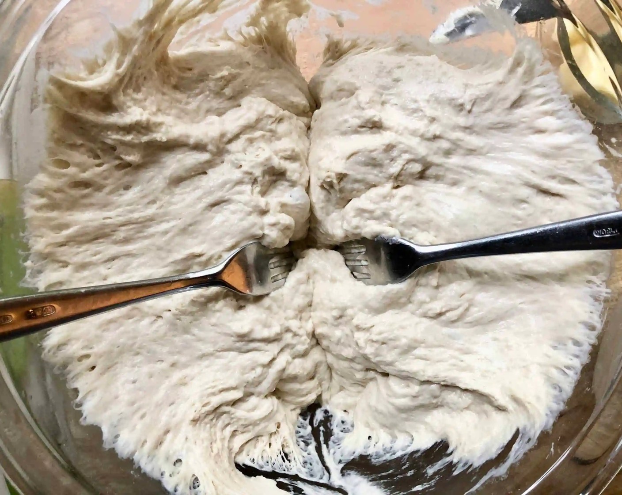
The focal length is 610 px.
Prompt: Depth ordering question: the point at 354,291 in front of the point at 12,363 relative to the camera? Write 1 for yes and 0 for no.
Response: 0

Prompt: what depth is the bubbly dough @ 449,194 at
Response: 31.1 centimetres

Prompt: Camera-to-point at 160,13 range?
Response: 28.8 centimetres

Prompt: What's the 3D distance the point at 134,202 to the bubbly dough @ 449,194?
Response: 16.0 centimetres

